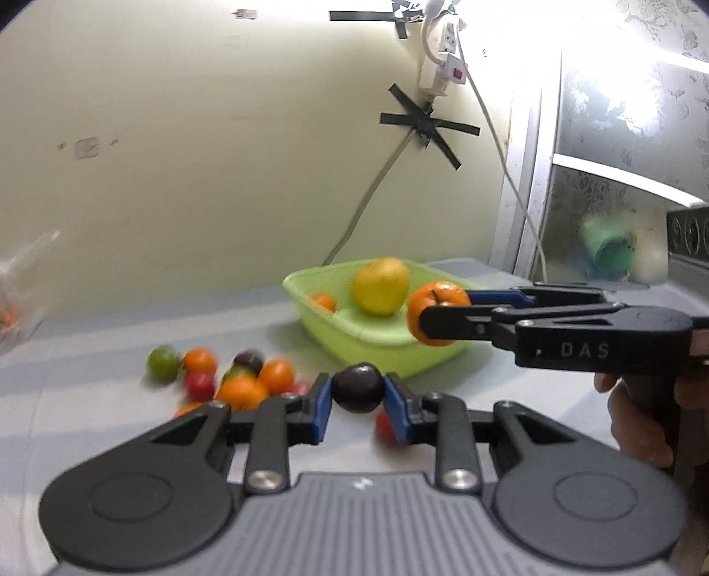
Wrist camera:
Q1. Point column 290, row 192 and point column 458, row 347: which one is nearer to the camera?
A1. point column 458, row 347

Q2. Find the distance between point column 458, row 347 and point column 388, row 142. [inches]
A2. 13.6

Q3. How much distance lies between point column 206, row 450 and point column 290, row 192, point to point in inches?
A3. 16.3

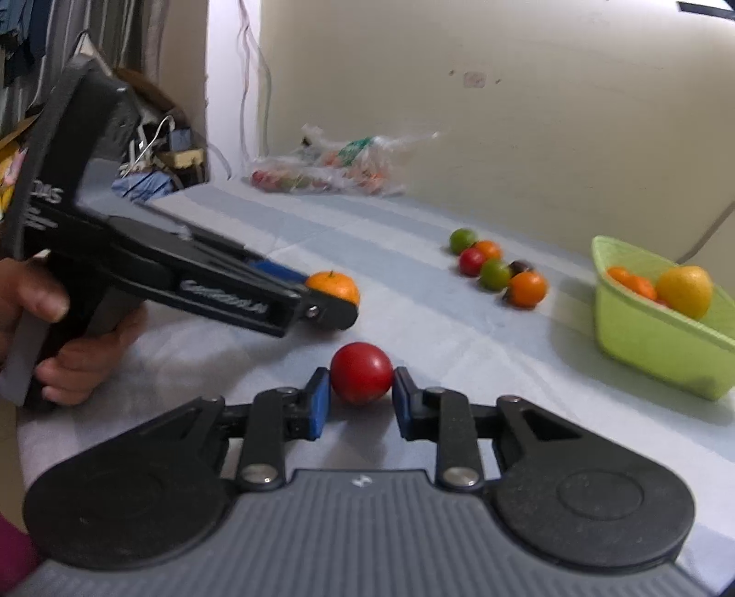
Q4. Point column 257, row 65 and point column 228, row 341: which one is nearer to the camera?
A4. point column 228, row 341

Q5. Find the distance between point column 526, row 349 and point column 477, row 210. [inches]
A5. 13.8

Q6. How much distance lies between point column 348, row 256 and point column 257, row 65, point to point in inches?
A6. 27.2

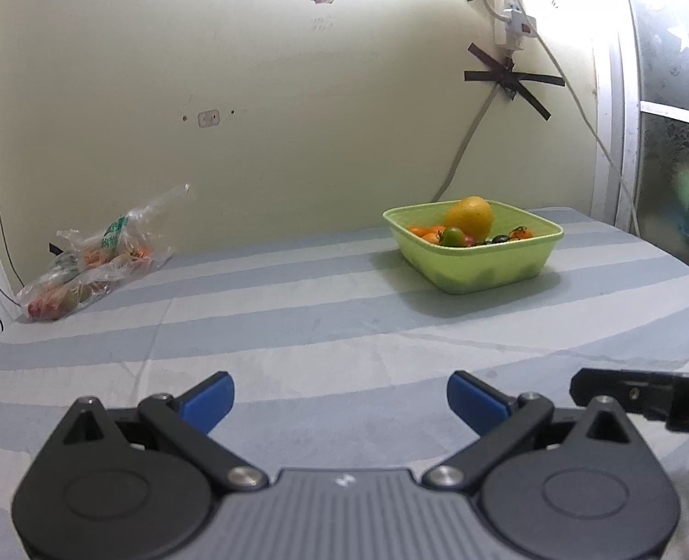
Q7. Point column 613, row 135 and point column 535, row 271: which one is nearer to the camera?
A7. point column 535, row 271

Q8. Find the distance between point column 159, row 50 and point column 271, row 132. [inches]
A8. 9.6

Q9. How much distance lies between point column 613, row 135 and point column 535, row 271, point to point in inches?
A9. 18.9

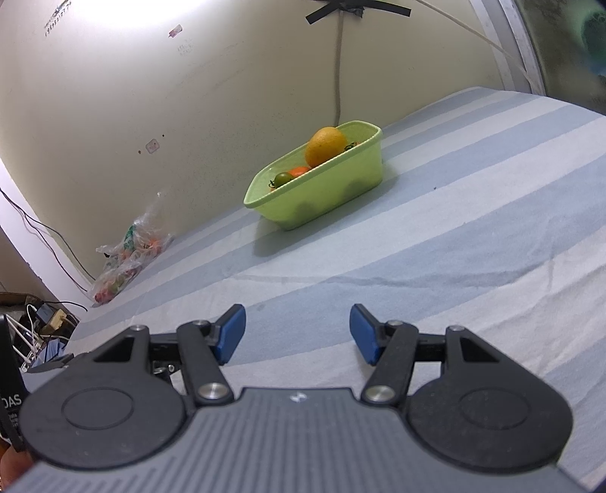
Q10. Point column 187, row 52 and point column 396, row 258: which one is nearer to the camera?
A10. point column 396, row 258

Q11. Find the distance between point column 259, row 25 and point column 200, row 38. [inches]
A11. 4.6

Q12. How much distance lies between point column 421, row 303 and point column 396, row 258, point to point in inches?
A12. 1.9

